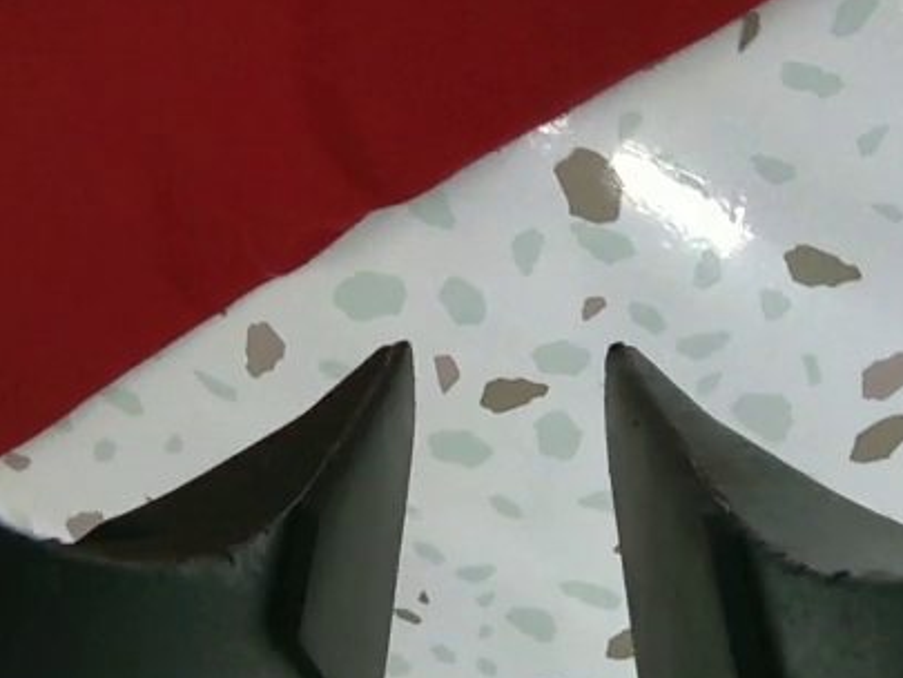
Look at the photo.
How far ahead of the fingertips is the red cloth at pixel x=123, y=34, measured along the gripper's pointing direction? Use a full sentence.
The forward distance from the fingertips along the tool axis to the red cloth at pixel x=123, y=34 is 9.3 cm.

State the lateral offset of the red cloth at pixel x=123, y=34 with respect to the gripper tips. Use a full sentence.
The arm's lateral step to align the jaws with the red cloth at pixel x=123, y=34 is 9.3 cm to the left.

